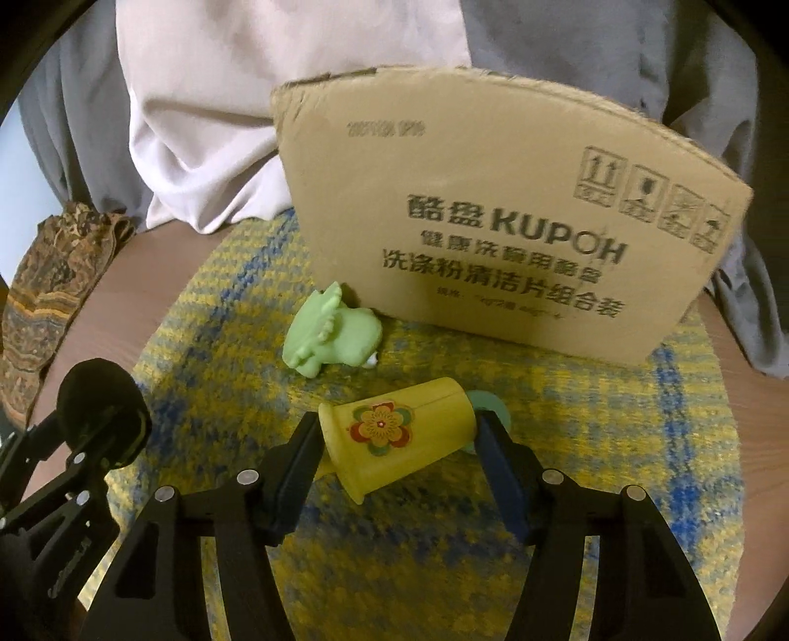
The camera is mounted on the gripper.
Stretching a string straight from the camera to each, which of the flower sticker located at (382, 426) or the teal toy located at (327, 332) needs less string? The flower sticker.
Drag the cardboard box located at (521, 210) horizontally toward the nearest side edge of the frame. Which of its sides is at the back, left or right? Left.
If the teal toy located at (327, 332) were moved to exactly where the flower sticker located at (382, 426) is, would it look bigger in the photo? Yes.
